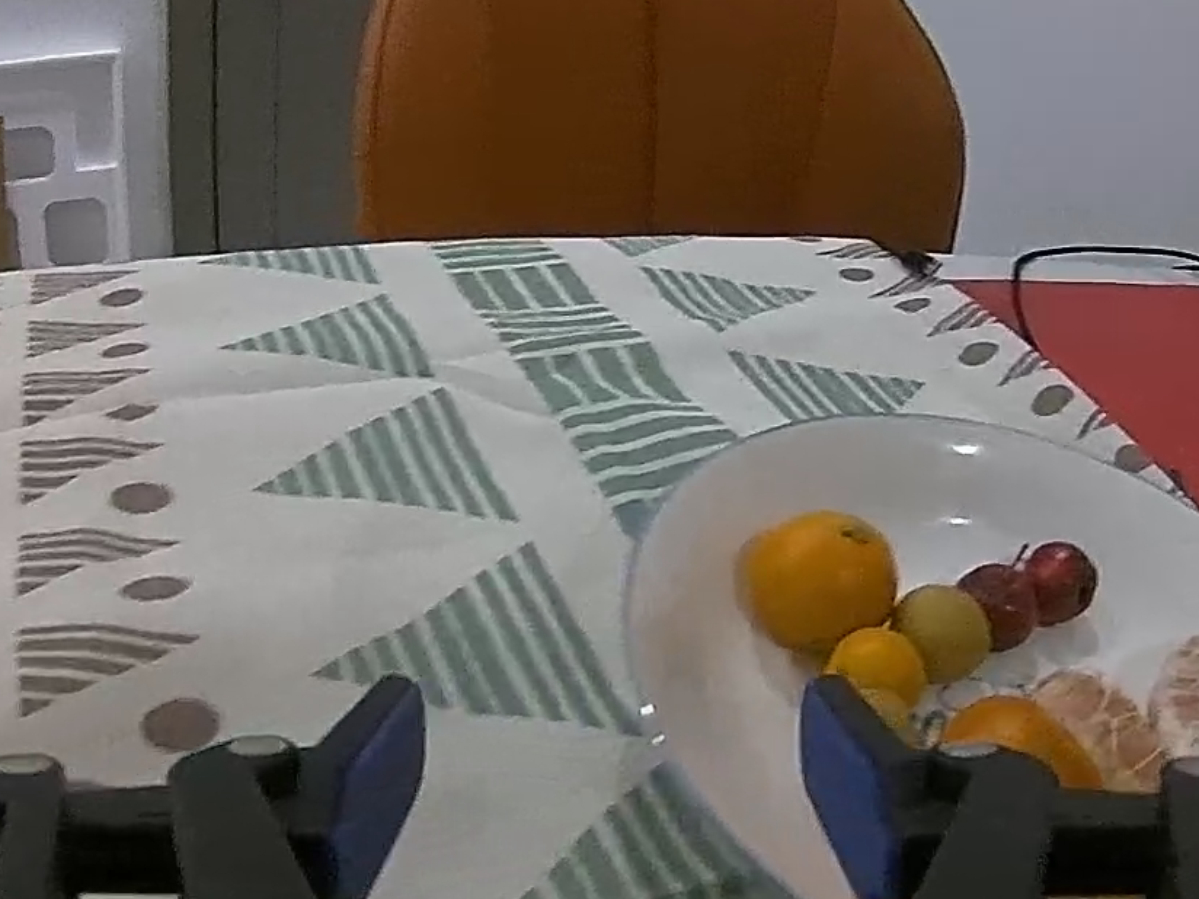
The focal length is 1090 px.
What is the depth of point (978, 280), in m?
0.553
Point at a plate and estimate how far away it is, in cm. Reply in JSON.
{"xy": [955, 490], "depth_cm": 32.3}
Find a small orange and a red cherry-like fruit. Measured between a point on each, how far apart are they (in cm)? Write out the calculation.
Small orange: at (817, 576), depth ≈ 27.2 cm
Red cherry-like fruit: at (1060, 576), depth ≈ 29.8 cm
Gap across the image ≈ 7.9 cm
Depth gap = 29.8 − 27.2 = 2.6 cm
Distance = √(gap across the image² + depth gap²) = √(7.9² + 2.6²) = 8.3 cm
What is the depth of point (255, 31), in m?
1.465
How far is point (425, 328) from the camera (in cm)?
40.7
